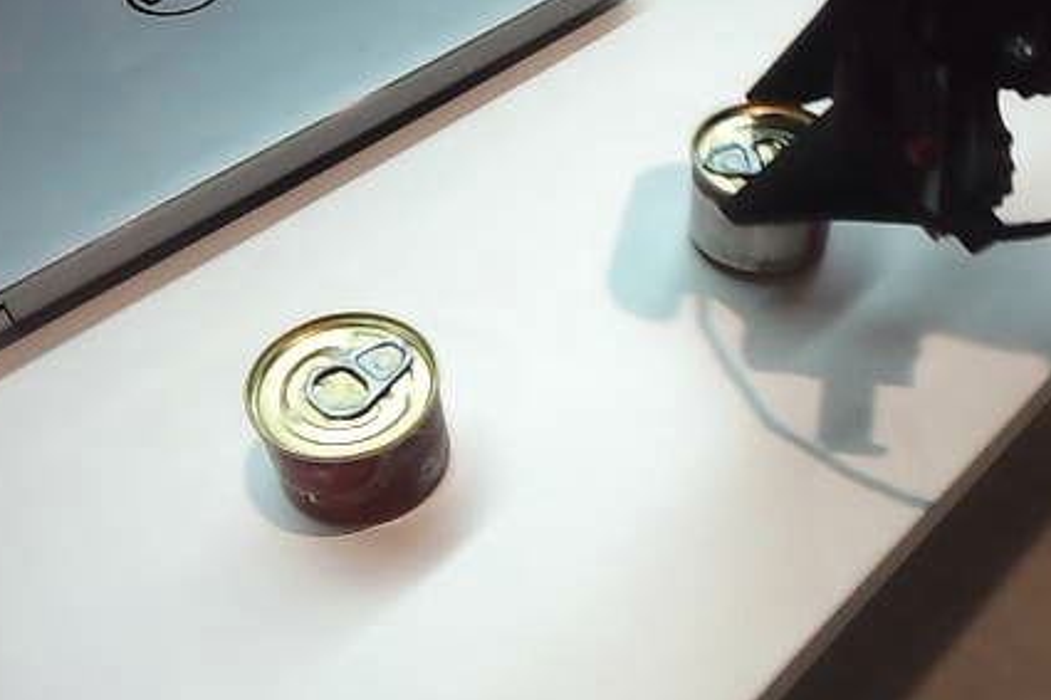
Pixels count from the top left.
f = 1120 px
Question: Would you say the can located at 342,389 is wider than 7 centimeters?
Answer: No

